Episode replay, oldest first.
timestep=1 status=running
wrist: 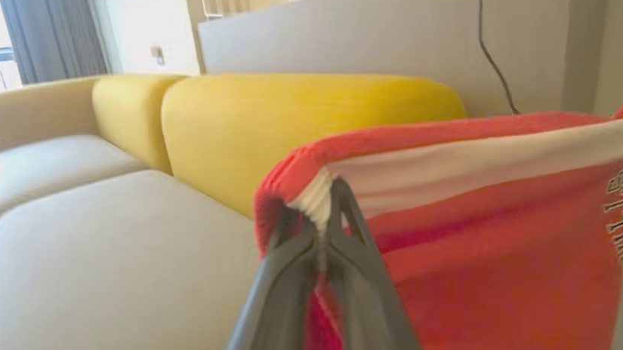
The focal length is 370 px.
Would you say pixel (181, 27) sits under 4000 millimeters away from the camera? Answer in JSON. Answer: {"value": true}
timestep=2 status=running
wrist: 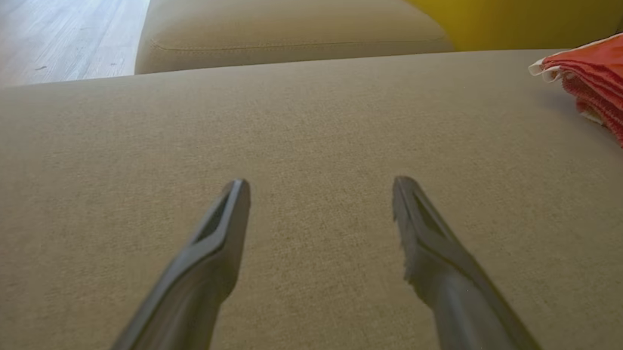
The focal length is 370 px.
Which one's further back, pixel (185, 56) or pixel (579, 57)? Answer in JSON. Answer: {"value": "pixel (185, 56)"}
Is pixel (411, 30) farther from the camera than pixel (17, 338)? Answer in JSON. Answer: {"value": true}
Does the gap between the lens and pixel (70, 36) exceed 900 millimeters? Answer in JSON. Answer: {"value": true}
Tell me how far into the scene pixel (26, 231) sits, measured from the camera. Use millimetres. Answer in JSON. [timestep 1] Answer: {"value_mm": 1021}
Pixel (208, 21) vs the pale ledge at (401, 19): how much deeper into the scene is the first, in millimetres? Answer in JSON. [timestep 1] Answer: {"value_mm": 772}
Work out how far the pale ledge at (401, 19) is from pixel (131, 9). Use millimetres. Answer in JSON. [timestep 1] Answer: {"value_mm": 2064}
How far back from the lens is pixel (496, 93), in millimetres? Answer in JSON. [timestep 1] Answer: {"value_mm": 749}
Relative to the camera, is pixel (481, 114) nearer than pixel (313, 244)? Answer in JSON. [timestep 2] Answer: {"value": false}
